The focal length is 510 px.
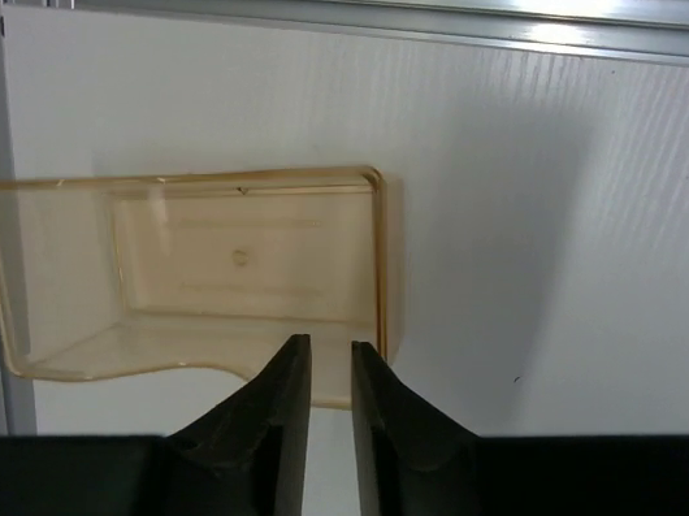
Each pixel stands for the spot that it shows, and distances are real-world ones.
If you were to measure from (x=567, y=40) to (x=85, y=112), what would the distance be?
0.728 feet

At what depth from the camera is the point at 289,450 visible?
0.08 metres

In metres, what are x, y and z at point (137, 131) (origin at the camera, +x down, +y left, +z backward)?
(-0.061, 0.101, -0.249)

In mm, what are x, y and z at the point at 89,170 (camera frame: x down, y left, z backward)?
(-45, 132, -263)

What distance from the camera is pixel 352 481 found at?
0.26m

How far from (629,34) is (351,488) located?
0.23 metres

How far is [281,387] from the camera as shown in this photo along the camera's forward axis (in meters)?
0.10

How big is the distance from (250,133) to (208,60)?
1.47 inches

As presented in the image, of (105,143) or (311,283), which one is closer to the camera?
(311,283)

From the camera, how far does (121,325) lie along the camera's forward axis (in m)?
0.25

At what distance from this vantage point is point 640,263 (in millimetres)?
194

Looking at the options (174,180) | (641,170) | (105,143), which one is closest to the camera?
(641,170)

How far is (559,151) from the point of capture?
0.636 ft

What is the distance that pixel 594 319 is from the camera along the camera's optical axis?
203 millimetres

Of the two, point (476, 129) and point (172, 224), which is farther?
point (172, 224)

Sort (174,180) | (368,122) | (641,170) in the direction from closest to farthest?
(641,170) → (368,122) → (174,180)

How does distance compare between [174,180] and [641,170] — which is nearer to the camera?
[641,170]

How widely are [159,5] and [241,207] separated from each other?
0.10m

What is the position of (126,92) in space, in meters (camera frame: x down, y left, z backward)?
(-0.080, 0.105, -0.247)

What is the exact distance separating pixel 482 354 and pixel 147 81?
0.653 ft

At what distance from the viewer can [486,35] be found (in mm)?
196

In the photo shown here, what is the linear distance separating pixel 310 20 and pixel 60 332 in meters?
0.19

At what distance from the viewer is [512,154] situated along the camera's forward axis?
0.653 ft
